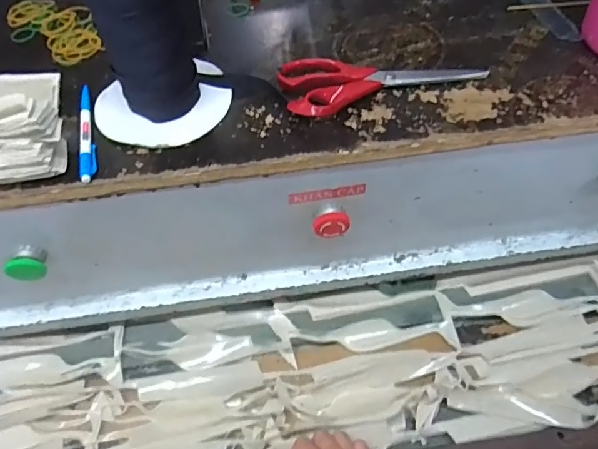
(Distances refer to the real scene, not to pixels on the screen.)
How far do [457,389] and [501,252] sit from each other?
18.4cm

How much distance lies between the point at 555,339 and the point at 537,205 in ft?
0.590

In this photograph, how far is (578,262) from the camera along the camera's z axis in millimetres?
658

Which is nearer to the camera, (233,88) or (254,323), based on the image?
(233,88)

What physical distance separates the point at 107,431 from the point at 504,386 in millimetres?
479

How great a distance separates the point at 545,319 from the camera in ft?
2.073

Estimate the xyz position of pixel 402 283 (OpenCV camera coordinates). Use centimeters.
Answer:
(13.7, 7.8, 63.4)

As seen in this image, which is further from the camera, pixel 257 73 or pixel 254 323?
pixel 254 323

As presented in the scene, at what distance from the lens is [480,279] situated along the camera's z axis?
2.139ft

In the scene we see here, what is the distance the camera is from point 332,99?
0.466m

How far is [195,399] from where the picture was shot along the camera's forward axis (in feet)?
1.927

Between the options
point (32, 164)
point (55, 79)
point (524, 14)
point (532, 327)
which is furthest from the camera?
point (532, 327)

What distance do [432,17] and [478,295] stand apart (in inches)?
14.12

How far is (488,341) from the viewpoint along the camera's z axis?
621 mm

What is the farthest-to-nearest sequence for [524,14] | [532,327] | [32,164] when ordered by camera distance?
[532,327]
[524,14]
[32,164]

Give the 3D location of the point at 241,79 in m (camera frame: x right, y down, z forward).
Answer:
(-0.061, -0.153, 0.507)

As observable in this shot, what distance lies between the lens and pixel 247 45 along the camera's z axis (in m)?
0.542

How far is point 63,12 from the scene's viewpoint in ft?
1.966

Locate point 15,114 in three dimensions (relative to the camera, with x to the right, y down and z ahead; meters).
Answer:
(-0.241, -0.093, 0.407)

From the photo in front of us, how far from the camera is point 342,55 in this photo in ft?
1.718

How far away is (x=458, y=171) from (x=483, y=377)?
267mm

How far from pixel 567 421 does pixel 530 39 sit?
427 millimetres

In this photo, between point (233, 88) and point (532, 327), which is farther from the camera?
point (532, 327)
